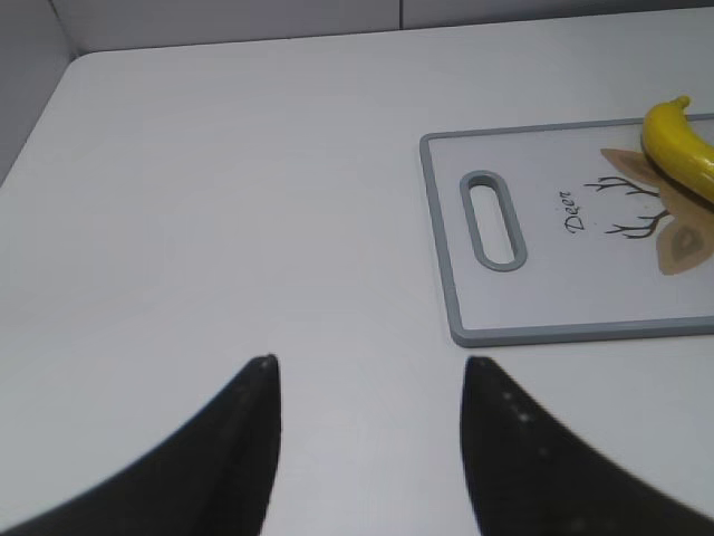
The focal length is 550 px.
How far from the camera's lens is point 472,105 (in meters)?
0.553

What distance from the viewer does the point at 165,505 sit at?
0.215 ft

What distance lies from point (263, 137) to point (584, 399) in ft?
1.201

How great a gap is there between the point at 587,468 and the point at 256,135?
505 millimetres

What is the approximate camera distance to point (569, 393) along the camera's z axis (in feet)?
1.169

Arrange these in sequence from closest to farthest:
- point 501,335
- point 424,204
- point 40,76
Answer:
point 501,335
point 424,204
point 40,76

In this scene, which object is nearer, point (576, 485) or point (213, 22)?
point (576, 485)

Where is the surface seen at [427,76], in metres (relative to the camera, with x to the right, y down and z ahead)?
(0.073, -0.188, 0.589)

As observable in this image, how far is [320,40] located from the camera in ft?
2.127

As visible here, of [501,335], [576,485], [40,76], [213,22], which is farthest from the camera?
[213,22]

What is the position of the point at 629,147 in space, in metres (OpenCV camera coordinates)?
(0.240, -0.092, 0.491)

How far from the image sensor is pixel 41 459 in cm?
34.8

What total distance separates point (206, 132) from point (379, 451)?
362 millimetres

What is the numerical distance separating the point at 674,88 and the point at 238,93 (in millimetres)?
445

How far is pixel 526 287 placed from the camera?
402mm

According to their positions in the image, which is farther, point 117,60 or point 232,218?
point 117,60

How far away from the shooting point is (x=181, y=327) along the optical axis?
1.327ft

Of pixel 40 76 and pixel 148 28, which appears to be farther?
pixel 148 28

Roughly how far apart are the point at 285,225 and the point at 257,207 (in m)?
0.035

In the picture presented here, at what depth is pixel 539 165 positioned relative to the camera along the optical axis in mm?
483

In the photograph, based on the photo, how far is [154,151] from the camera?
1.757ft

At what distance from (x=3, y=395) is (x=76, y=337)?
0.057 m

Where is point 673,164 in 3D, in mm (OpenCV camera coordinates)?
(255, -71, 450)
